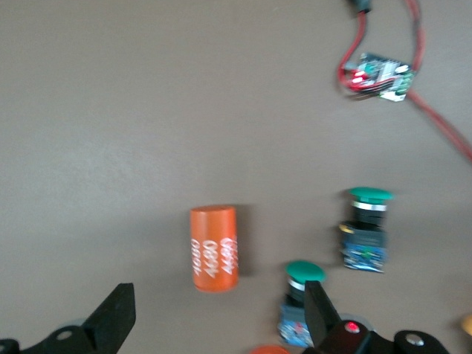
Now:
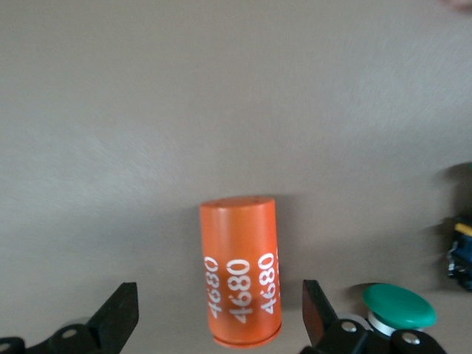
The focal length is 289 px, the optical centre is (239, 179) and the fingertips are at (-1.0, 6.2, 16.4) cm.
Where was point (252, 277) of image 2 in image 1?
[218, 252]
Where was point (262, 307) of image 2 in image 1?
[224, 269]
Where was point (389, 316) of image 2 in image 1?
[297, 277]
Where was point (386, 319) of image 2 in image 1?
[296, 279]
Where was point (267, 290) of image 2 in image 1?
[227, 260]
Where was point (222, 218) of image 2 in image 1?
[203, 217]
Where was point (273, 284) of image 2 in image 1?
[231, 257]
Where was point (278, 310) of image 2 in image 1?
[235, 273]
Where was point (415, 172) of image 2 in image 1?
[322, 193]
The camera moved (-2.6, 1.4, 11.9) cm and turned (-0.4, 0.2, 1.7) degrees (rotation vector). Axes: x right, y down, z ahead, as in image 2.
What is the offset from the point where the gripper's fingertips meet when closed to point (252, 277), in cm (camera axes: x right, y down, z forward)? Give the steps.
Match in image 1: (218, 252)
Lens distortion: small
Corrected for the turn = (218, 252) rotated by (0.4, -0.2, -1.7) degrees = (219, 250)
Parallax in x = 219 − 252 = -33 px
Pixels from centre = 219 − 239 = -20 px
Depth = (focal length × move right − pixels from centre × move ahead) / parallax = (289 × (-2.6) − (-20) × 11.9) / (-33) = (-751.4 − (-238)) / (-33) = -513.4 / (-33) = 15.6 cm
Right of the camera = (x − centre x) × depth / focal length = (252 − 239) × 15.6 / 289 = 0.7 cm
Down from the camera = (y − centre y) × depth / focal length = (277 − 179) × 15.6 / 289 = 5.3 cm
Offset = (right, down, depth) − fingertips = (0.7, 5.3, 15.6) − (-1.0, 6.2, 16.4) = (1.7, -0.9, -0.8) cm
If I closed now, would that point be between the fingertips? yes
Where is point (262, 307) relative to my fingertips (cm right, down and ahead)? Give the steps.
Match in image 1: (224, 269)
Lens distortion: small
Corrected for the turn = (224, 269) rotated by (0.4, -0.2, -1.7) degrees = (226, 267)
Parallax in y = 267 − 307 = -40 px
Pixels from centre = 267 − 179 = 88 px
Depth = (focal length × move down − pixels from centre × move ahead) / parallax = (289 × 1.4 − 88 × 11.9) / (-40) = (404.6 − 1047.2) / (-40) = -642.6 / (-40) = 16.1 cm
Right of the camera = (x − centre x) × depth / focal length = (262 − 239) × 16.1 / 289 = 1.3 cm
Down from the camera = (y − centre y) × depth / focal length = (307 − 179) × 16.1 / 289 = 7.1 cm
Offset = (right, down, depth) − fingertips = (1.3, 7.1, 16.1) − (-1.0, 6.2, 16.4) = (2.3, 0.9, -0.3) cm
If I closed now, would that point be between the fingertips? maybe
